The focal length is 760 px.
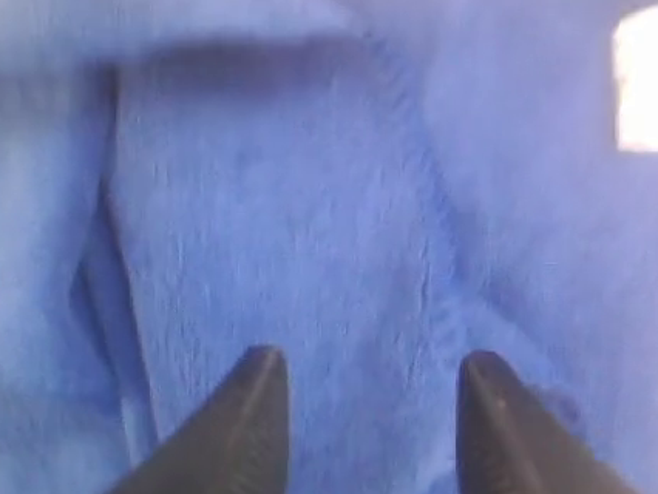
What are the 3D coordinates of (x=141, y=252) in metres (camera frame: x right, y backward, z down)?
(-0.047, -0.196, 0.001)

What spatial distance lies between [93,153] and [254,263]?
4.8 cm

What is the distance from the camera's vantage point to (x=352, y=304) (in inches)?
7.18

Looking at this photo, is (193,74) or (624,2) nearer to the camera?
(624,2)

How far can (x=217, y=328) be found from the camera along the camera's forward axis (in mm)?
191

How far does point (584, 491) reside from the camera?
0.259 ft

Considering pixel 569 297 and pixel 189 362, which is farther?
pixel 189 362

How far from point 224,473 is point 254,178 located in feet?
0.376

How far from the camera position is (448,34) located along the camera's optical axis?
0.179m

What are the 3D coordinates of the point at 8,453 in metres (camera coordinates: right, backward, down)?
(-0.088, -0.219, 0.056)

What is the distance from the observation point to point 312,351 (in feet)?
0.602

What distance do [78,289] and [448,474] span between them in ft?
0.340

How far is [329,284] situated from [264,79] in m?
0.054

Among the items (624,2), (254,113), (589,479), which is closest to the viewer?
(589,479)

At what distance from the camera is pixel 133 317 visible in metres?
0.199

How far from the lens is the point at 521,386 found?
0.341 ft

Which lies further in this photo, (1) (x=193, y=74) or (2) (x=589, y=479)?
(1) (x=193, y=74)

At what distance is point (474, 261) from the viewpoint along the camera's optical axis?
0.174 meters

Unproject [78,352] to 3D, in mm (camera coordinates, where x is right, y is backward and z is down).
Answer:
(-64, -202, 27)

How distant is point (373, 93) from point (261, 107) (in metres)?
0.028

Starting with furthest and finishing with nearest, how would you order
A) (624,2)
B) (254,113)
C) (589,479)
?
(254,113)
(624,2)
(589,479)

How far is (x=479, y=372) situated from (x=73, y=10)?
125 millimetres

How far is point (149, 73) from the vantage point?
0.623 ft
